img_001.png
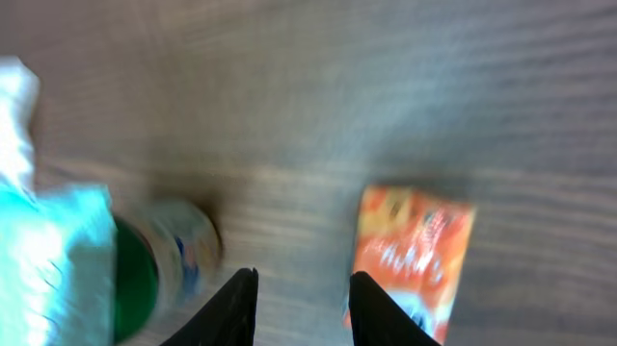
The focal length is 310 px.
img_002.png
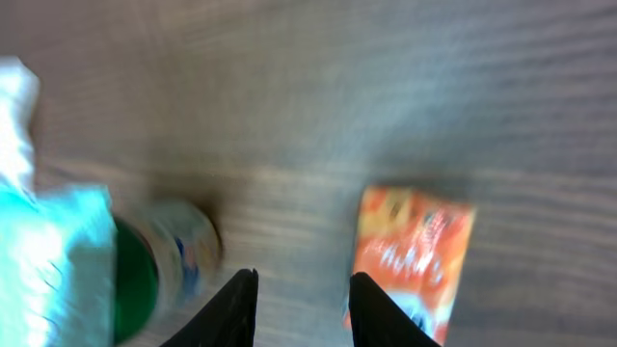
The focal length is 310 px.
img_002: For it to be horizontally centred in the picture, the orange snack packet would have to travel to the left.
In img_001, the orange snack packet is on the right.
